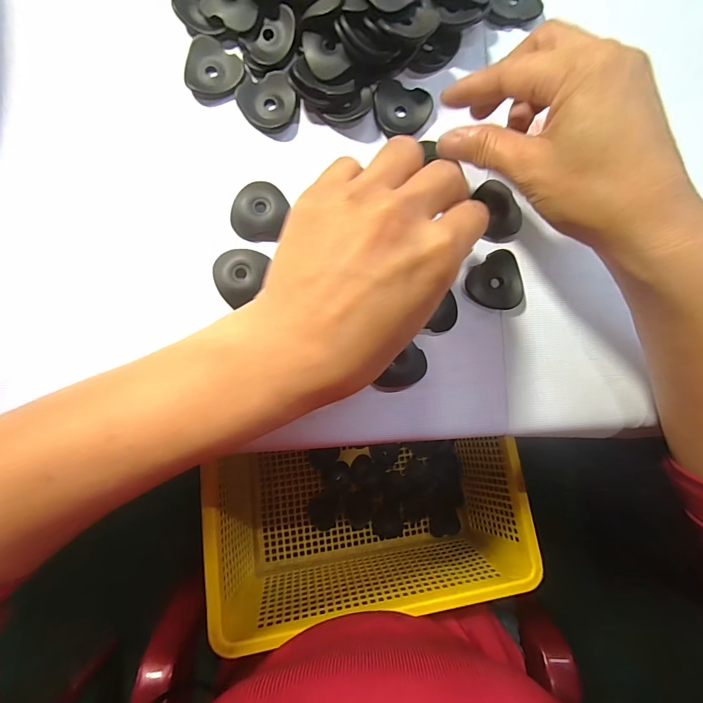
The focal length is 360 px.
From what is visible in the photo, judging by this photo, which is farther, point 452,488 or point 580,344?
point 452,488

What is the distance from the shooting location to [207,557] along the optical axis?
0.305 meters

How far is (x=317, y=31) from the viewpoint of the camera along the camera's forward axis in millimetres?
210

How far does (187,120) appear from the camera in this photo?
30.9cm

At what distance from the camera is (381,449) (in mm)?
438

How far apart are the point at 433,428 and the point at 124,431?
0.160 m

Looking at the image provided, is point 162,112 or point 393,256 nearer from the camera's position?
point 393,256

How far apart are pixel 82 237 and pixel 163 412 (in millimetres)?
220

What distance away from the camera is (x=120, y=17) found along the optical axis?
0.867 ft

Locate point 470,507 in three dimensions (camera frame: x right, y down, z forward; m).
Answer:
(0.141, 0.185, 0.426)

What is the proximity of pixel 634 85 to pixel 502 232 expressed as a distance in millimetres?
90

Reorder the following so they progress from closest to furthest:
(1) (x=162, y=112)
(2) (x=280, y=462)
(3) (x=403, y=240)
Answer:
(3) (x=403, y=240)
(1) (x=162, y=112)
(2) (x=280, y=462)

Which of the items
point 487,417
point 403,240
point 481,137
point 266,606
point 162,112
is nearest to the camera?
point 403,240

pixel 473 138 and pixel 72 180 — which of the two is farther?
pixel 72 180

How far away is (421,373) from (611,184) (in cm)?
12.5

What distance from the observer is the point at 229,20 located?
211 millimetres

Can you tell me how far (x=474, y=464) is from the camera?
415 millimetres

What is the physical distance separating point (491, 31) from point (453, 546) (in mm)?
462

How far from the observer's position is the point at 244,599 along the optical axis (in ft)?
1.120

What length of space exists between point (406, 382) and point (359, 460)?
246 mm

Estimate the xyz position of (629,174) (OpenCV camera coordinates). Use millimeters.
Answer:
(110, -70, 142)

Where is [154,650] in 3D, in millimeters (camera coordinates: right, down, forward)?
(-219, 333, 400)

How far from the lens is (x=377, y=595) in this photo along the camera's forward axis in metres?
0.334
